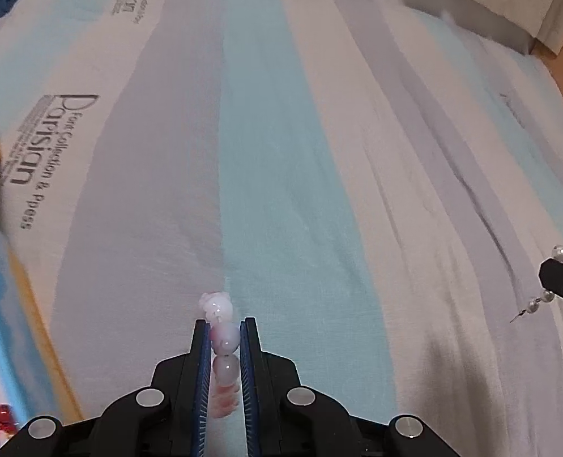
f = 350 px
From the camera, how far is the spot at pixel (357, 118)? Give it in centimetres. Round it. Write numbers in words. -> fifty centimetres
From the camera, how far is the spot at pixel (348, 324)? Give it in centimetres. Round it. Write numbers in words. -> twenty-nine centimetres
From the camera, how far is the spot at pixel (113, 287)? Give it in centimetres. Round it. Write numbers in words. -> twenty-six centimetres
From the camera, how far is the spot at pixel (466, 373)? Give it in centimetres. Round it. Write numbers in words. -> twenty-eight centimetres
From the camera, how far is the spot at pixel (447, 279)? Give it in centimetres. Round it. Write numbers in words. -> thirty-five centimetres
From the camera, how far is the spot at pixel (115, 90)? Give it in centimetres. Round it. Write numbers in words. -> forty-four centimetres
The spot at pixel (234, 424) — depth? Give it in centimetres. Round it. Write numbers in words. -> twenty-two centimetres
Taking depth into account, what's the distance between the spot at pixel (348, 324) and the spot at pixel (234, 424)? Give it in centimetres. Round it. Write numbers in words. -> thirteen centimetres
